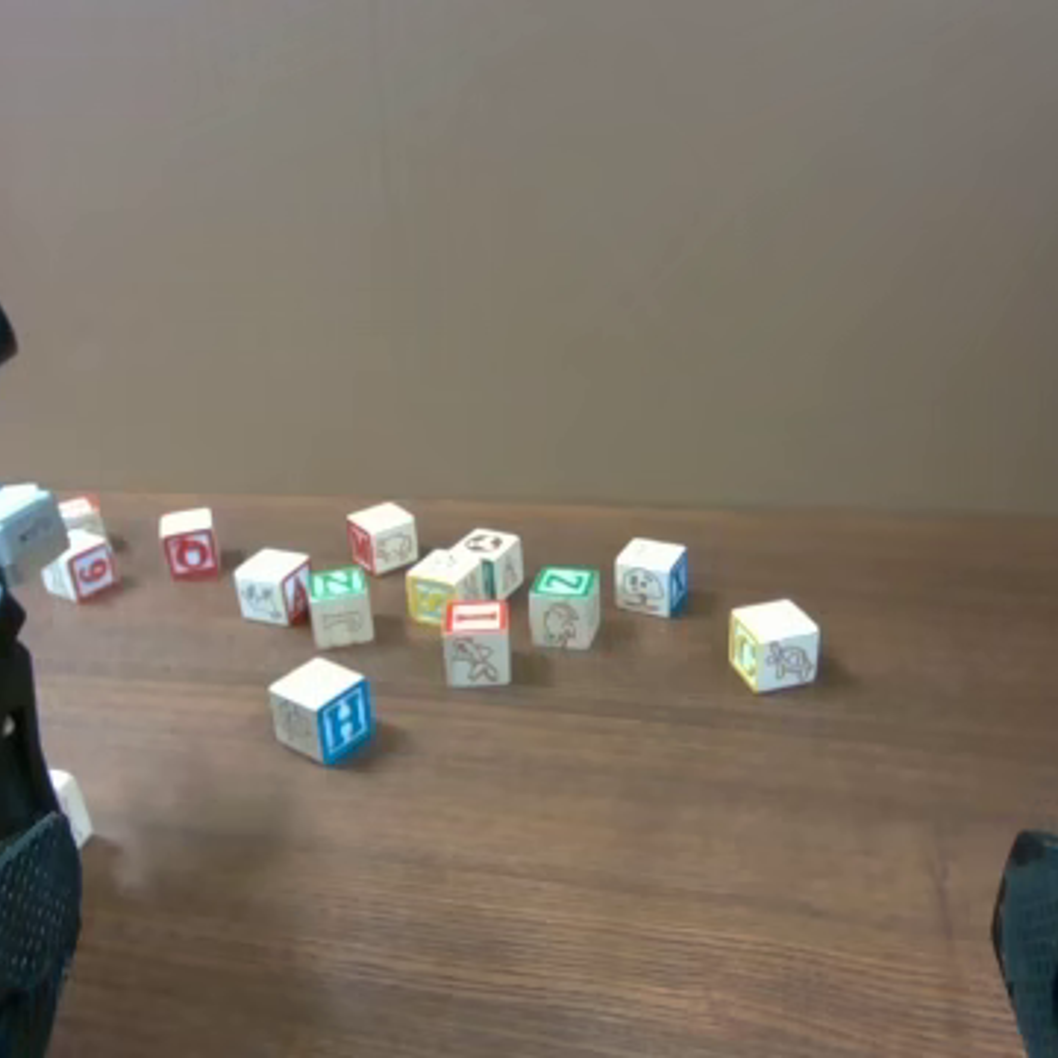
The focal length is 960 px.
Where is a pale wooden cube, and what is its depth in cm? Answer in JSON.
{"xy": [477, 650], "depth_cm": 45.0}
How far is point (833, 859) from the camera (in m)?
0.344
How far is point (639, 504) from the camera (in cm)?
64.0
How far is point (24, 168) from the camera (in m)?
0.612
